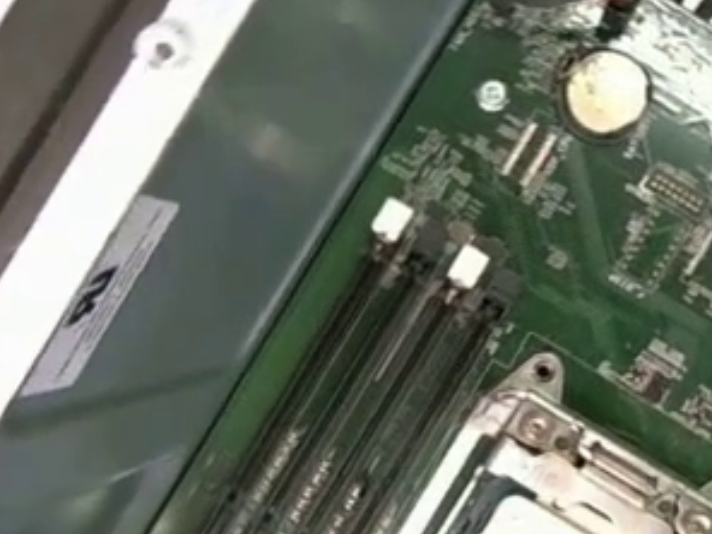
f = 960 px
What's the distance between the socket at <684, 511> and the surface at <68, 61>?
About 184 millimeters.
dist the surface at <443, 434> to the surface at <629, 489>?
Somewhere around 47 millimeters.
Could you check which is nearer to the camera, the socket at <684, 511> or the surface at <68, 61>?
The surface at <68, 61>, I think.
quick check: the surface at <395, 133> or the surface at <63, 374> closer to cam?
Looks like the surface at <63, 374>.
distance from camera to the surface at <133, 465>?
Maybe 199 millimeters.
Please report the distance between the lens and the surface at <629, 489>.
222 millimeters.
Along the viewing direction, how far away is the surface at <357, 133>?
It's about 216 millimeters away.
